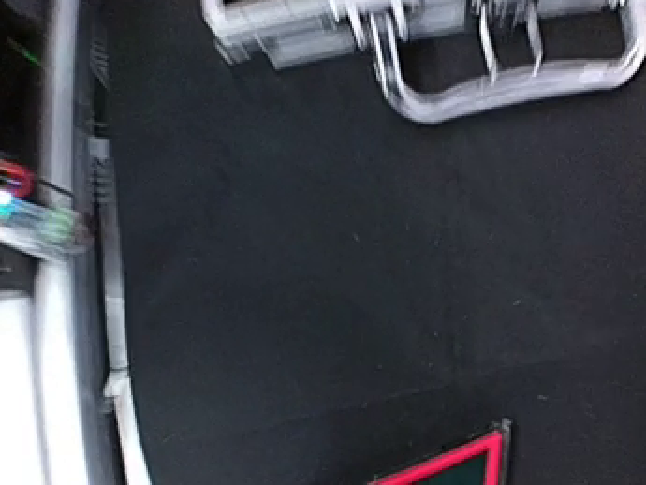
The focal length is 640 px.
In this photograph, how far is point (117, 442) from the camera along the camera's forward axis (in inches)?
8.17

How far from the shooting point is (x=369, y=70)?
9.37 inches

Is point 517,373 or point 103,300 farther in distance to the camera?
point 103,300

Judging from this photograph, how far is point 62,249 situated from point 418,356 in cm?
13.3

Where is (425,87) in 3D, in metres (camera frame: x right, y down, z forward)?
(0.038, -0.058, 0.230)

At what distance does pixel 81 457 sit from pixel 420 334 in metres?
0.126

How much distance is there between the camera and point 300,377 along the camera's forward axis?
205 millimetres

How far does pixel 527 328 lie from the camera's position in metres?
0.202

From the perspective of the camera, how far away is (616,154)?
218mm

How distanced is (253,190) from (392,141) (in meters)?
0.053

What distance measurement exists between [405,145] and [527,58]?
2.35 inches

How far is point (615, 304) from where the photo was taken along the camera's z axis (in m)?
0.201

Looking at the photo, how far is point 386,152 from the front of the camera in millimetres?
227

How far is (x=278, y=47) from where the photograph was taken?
0.743ft

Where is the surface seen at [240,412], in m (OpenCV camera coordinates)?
(-0.027, 0.055, 0.203)

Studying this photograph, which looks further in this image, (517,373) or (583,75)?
(583,75)

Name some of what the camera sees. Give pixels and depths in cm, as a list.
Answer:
- silver case (308, 15): 21.1 cm
